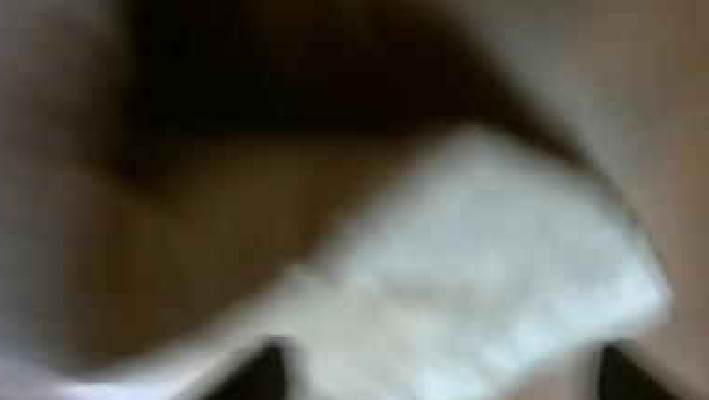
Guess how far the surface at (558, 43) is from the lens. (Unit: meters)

~0.160 meters.

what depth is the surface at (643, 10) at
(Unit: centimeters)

~15.1 centimeters.

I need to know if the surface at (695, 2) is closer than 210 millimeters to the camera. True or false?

True.

